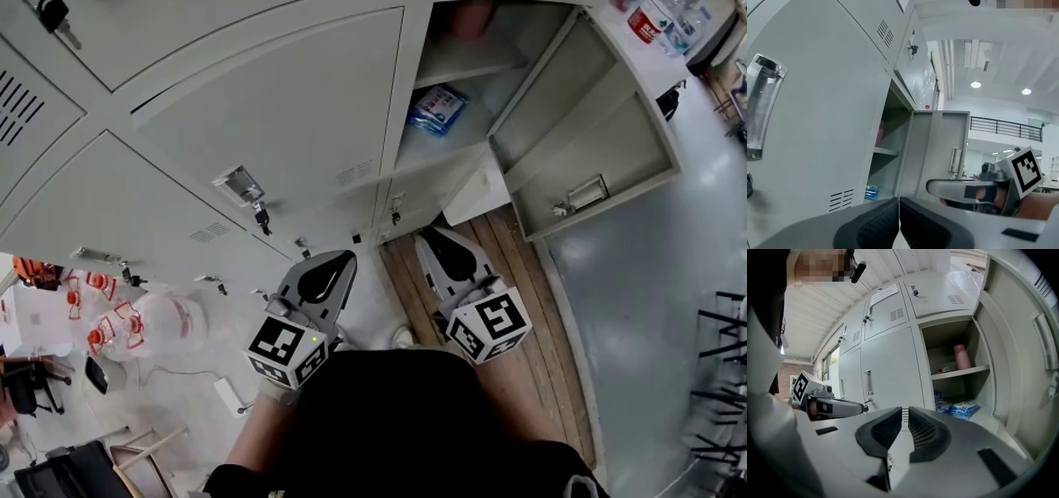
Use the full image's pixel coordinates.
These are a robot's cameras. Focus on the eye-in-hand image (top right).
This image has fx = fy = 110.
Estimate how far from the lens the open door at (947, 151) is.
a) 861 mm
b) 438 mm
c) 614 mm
b

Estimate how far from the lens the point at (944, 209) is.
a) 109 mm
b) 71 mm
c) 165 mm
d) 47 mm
b

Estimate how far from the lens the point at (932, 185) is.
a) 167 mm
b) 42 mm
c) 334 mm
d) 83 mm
a

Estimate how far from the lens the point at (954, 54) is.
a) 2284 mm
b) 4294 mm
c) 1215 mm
b

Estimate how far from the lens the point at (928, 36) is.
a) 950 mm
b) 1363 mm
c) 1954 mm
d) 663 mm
b

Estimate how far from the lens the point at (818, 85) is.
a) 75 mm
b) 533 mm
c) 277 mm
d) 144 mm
d

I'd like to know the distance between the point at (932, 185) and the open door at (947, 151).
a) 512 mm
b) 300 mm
b

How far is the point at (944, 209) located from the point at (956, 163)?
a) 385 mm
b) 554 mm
a

